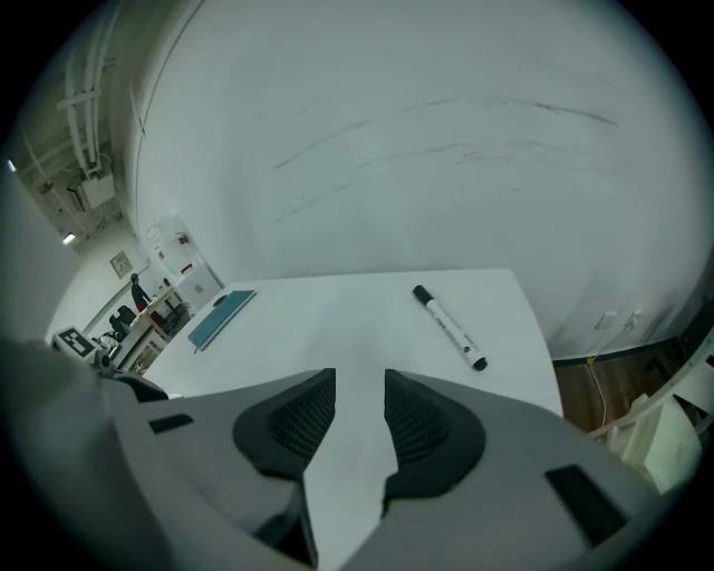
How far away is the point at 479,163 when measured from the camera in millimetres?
280

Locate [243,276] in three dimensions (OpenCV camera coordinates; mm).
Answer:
(-720, -66, 934)

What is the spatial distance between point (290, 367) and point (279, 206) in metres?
0.556

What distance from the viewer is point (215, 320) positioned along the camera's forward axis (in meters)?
0.365

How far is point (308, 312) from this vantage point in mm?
302

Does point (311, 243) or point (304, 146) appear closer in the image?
point (304, 146)

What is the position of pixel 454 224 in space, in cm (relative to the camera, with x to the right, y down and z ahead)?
(24.6, -15.9, 38.5)

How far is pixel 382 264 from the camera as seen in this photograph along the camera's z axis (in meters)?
0.535

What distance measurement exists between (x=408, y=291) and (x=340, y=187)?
35.8cm

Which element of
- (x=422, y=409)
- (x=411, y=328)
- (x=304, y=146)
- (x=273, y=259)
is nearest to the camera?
(x=422, y=409)

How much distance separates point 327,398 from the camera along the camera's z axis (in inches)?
3.70

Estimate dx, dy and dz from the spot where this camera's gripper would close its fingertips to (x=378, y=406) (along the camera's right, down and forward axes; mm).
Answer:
(27, 68, 41)

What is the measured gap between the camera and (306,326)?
276mm

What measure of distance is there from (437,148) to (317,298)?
42.8 centimetres

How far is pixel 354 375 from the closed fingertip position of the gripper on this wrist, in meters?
0.092

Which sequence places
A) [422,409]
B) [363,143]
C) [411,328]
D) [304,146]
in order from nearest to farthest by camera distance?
1. [422,409]
2. [411,328]
3. [363,143]
4. [304,146]

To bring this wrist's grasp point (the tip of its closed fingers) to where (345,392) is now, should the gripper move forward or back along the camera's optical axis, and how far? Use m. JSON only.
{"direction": "forward", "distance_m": 0.063}

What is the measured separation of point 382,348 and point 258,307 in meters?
0.328

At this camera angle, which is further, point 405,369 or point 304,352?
point 304,352

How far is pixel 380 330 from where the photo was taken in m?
0.225

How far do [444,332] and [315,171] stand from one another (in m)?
0.514

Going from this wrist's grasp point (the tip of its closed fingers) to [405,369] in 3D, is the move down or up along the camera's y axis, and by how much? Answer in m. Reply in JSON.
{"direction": "down", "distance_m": 0.039}

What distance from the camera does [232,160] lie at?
46.8 cm

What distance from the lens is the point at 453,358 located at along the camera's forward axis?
162 mm

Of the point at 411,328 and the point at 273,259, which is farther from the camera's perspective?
the point at 273,259

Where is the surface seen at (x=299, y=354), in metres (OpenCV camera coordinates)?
(-0.087, 0.100, 0.230)

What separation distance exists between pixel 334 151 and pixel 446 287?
435 mm
